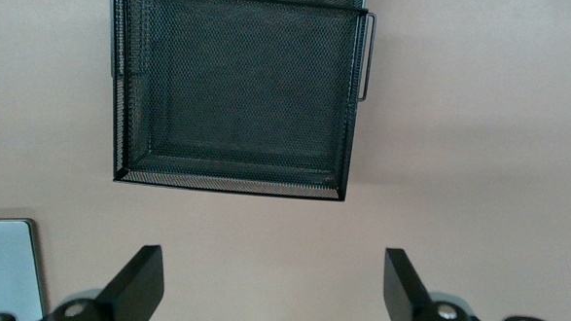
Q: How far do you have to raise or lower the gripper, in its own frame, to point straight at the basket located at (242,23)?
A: Up 13.3 centimetres.
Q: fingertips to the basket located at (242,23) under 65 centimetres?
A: Yep.
